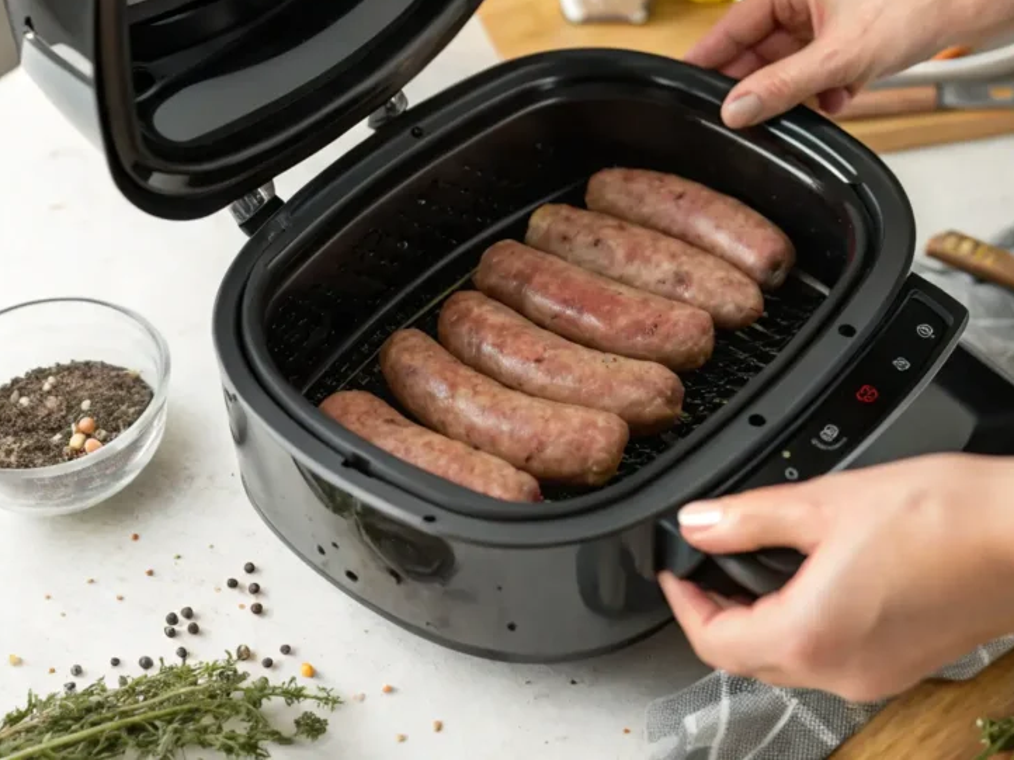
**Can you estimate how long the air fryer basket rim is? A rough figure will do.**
around 283mm

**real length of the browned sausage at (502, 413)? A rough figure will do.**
around 104mm

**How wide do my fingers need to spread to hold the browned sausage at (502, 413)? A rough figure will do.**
around 27mm

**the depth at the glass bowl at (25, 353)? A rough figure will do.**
around 955mm

